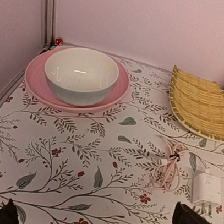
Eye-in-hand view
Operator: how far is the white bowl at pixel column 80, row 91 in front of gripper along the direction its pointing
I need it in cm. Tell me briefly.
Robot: Roughly 17.8cm.
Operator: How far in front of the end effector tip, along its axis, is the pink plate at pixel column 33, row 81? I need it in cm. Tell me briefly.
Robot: Close to 25.9cm.
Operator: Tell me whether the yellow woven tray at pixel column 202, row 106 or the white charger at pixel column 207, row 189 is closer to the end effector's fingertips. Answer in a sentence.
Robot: Closer one's the white charger.
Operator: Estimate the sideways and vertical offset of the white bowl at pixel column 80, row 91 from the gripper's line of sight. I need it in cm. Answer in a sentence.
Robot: You'd go 2.0cm left and 1.8cm up.
